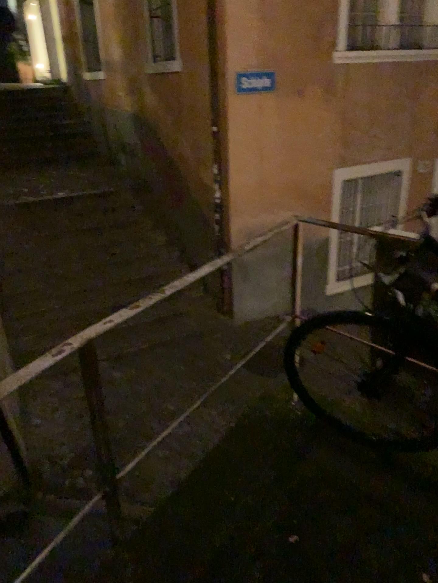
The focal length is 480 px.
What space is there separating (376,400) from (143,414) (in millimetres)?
2955

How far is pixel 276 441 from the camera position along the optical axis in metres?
2.05

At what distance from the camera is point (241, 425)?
2.12 metres

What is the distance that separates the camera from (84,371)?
3.74ft

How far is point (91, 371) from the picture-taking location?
1.14m

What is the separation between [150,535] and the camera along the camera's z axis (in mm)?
1656

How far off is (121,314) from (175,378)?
3.91m

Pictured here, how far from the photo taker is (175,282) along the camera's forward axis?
4.42 feet

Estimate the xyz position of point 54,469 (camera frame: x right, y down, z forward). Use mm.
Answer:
(-1303, 1471, 3840)

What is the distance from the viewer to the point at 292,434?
2.09 m

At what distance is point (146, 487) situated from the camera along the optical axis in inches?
139

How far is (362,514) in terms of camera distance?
1.68 metres

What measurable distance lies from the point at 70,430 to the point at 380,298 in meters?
3.50

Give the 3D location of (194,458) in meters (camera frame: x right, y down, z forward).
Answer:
(-0.19, 1.37, 3.81)

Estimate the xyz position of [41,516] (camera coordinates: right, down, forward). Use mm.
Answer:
(-1146, 1504, 3117)
